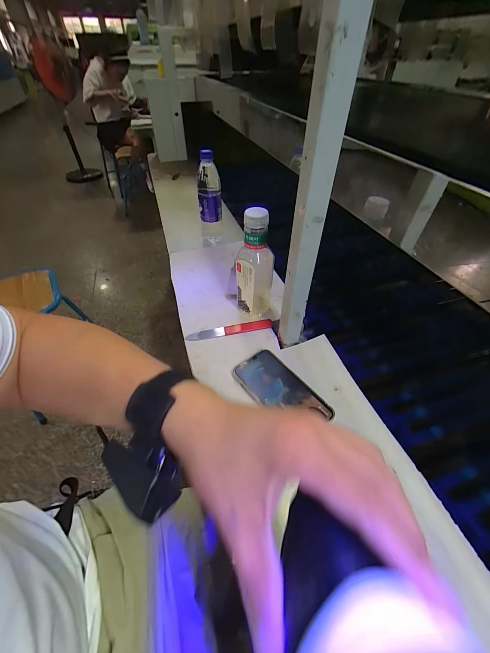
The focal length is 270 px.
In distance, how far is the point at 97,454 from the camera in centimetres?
107.9

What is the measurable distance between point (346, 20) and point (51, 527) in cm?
61.9

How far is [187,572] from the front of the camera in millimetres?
385

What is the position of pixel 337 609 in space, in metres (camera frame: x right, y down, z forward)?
(0.037, 0.114, 0.110)

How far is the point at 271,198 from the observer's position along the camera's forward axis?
1.080 metres

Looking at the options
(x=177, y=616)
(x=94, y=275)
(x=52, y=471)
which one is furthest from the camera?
(x=94, y=275)

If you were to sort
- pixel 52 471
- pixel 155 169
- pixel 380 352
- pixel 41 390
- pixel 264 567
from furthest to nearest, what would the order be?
1. pixel 155 169
2. pixel 52 471
3. pixel 380 352
4. pixel 41 390
5. pixel 264 567

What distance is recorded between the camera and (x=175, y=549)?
39.4 centimetres

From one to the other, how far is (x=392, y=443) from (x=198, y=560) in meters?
0.327

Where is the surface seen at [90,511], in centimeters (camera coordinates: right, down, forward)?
(-22.9, 27.5, 40.7)

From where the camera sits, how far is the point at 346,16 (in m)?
0.222

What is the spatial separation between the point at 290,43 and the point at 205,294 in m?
0.591

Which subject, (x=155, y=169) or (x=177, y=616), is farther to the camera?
(x=155, y=169)

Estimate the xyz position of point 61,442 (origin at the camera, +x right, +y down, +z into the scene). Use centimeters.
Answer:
(-74.0, 46.5, 110.2)

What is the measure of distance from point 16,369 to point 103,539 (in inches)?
10.67

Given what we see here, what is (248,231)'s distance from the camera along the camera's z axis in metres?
0.455

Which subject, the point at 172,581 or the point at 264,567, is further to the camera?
the point at 172,581

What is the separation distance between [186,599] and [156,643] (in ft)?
0.164

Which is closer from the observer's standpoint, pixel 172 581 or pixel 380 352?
pixel 172 581

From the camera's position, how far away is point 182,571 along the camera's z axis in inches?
15.08

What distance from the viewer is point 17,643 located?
0.222m

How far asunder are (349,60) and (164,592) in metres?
0.624

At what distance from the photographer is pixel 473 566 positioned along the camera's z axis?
0.297 m
